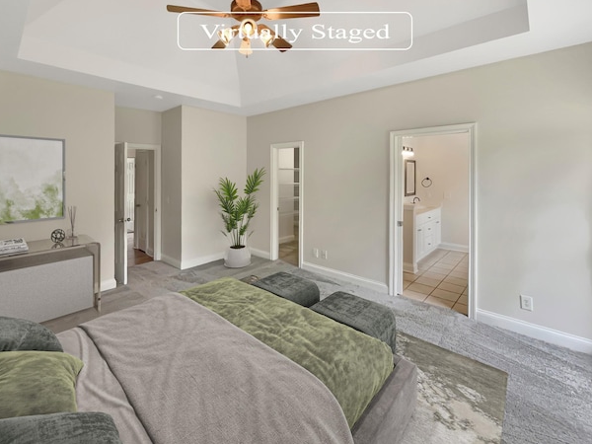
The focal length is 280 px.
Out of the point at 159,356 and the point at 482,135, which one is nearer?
the point at 159,356

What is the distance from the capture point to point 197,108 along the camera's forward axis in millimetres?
4646

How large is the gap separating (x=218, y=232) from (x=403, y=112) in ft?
11.7

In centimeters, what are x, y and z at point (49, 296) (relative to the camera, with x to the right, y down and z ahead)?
(-252, 77, 287)

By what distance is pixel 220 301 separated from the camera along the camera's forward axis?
2033 millimetres

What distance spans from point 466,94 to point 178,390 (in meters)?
3.55

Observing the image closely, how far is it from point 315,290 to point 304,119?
2889 millimetres

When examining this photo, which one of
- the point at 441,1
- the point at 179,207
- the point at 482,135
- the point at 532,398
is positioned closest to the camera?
the point at 532,398

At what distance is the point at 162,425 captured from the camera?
1018mm

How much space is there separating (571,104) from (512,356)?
87.4 inches

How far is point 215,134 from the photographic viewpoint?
4.94 m

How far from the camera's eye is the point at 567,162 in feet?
8.28

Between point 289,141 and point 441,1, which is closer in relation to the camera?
point 441,1

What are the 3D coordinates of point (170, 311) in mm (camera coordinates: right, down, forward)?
(-815, 580, 1822)

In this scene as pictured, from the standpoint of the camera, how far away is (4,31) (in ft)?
7.49

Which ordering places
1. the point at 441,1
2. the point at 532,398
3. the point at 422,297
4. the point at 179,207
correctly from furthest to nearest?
the point at 179,207
the point at 422,297
the point at 441,1
the point at 532,398

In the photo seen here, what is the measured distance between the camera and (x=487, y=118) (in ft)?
9.47

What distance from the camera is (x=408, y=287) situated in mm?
3918

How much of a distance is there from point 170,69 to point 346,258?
346 cm

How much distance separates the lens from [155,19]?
310cm

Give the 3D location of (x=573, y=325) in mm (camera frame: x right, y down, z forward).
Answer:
(2456, 916, 2531)

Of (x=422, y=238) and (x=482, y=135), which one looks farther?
(x=422, y=238)

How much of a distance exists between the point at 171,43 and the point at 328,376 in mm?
3868
